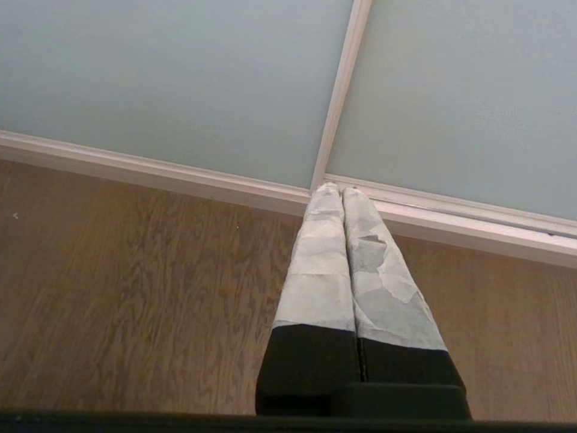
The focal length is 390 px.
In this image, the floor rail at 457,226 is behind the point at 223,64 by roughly 10.7 in.
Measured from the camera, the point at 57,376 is 25.6 in away.
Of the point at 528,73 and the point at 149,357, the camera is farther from the point at 149,357.
